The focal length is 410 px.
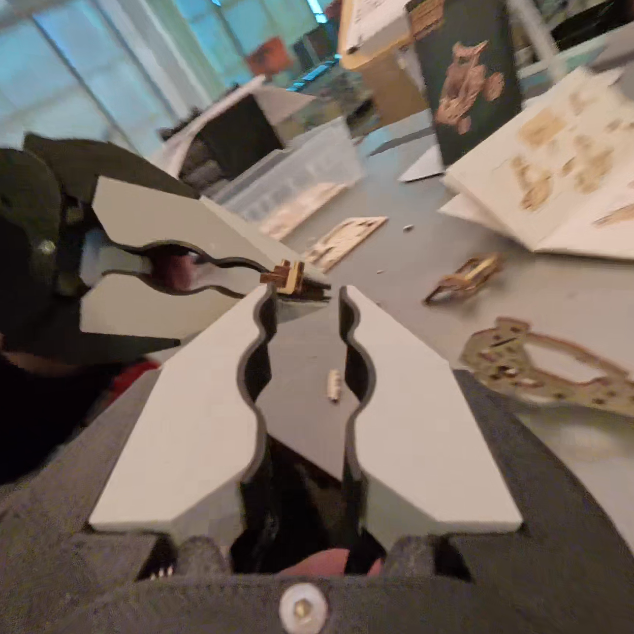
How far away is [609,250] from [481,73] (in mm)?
238

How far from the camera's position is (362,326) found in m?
0.109

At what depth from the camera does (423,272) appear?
0.361m

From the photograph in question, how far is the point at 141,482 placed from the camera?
0.219ft

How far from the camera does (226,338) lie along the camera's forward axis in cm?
10.2

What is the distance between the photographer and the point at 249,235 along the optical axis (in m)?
0.169

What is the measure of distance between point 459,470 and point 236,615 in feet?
0.139

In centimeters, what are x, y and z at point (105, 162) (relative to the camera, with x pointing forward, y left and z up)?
(16.4, 8.5, 6.1)

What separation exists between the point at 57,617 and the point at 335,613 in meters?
0.035

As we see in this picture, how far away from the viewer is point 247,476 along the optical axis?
0.225ft

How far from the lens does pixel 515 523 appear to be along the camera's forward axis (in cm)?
6.3

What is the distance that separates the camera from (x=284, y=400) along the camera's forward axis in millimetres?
322

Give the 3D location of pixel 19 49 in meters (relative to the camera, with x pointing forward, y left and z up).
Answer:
(4.257, 3.093, 2.757)

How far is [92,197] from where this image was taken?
164 mm

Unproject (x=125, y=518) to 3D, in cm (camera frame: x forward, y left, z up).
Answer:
(6.2, 3.0, -3.1)
